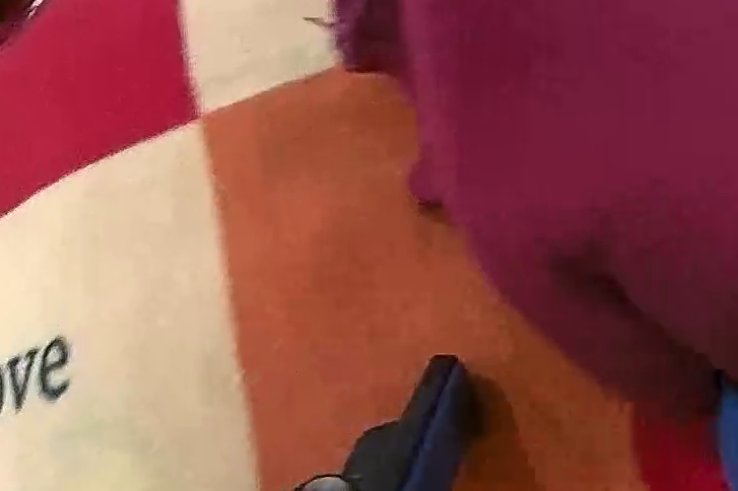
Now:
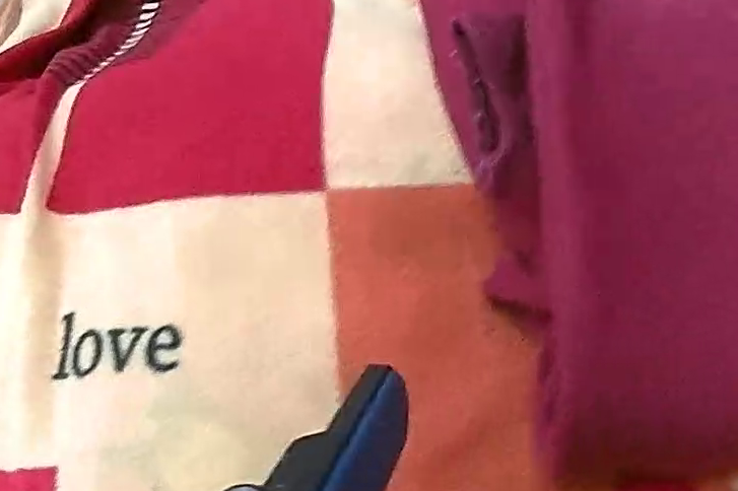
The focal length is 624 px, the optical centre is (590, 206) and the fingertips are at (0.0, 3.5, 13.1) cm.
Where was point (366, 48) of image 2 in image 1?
out of view
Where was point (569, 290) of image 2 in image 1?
[454, 145]
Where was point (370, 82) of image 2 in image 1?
out of view
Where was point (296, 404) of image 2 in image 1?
[195, 398]
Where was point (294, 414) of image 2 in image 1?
[195, 411]
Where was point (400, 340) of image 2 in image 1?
[307, 283]
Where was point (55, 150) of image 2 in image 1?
out of view
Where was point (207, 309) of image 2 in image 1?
[91, 306]
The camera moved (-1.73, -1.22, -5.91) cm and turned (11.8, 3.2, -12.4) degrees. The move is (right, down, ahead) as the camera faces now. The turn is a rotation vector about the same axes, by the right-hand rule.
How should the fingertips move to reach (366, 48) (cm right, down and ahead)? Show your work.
Match in image 1: out of view, so can't triangulate
Depth by eye ~ 23.3 cm
Right of the camera ~ -9.0 cm
Down from the camera ~ -6.4 cm
Offset = (right, down, depth) - fingertips = (-9.0, -6.4, 23.3) - (0.0, 3.5, 13.1) = (-9.0, -9.9, 10.2) cm
Between the fingers? no
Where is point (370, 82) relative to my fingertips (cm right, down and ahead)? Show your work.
Match in image 1: out of view, so can't triangulate
Depth by eye ~ 22.1 cm
Right of the camera ~ -8.3 cm
Down from the camera ~ -4.7 cm
Offset = (right, down, depth) - fingertips = (-8.3, -4.7, 22.1) - (0.0, 3.5, 13.1) = (-8.3, -8.2, 9.0) cm
Between the fingers? no
